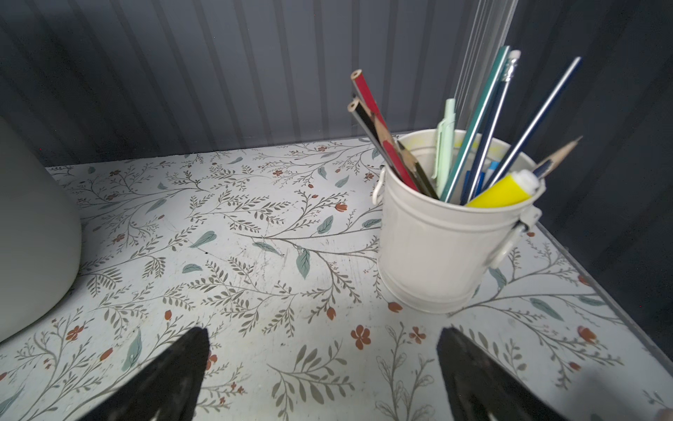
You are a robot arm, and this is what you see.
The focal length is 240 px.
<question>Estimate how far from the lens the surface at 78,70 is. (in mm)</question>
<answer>378 mm</answer>
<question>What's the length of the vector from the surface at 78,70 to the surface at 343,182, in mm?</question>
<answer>457 mm</answer>
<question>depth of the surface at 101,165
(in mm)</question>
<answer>441 mm</answer>
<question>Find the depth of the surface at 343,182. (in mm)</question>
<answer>345 mm</answer>
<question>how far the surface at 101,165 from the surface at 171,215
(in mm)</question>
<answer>252 mm</answer>
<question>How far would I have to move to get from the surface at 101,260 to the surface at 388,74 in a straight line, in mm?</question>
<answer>480 mm</answer>
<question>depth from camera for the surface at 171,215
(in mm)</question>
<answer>324 mm</answer>
